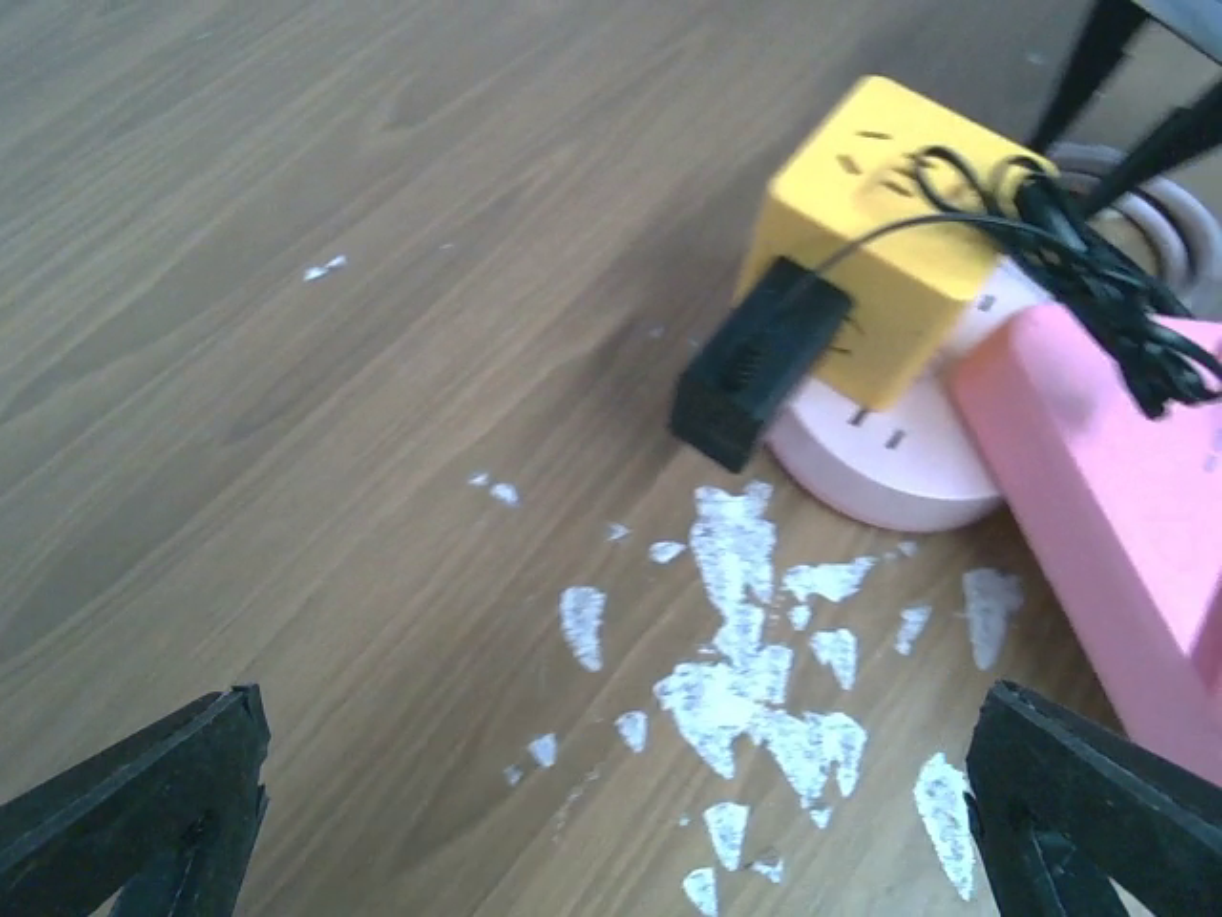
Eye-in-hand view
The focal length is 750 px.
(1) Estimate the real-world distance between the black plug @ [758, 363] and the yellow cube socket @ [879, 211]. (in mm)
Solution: Close to 50 mm.
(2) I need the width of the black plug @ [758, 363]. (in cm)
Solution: Close to 2.5 cm.
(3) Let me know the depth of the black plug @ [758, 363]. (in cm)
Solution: It's 19.0 cm away.
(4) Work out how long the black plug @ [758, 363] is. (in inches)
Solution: Somewhere around 2.2 in.
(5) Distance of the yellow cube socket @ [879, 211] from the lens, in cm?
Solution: It's roughly 19.1 cm from the lens.
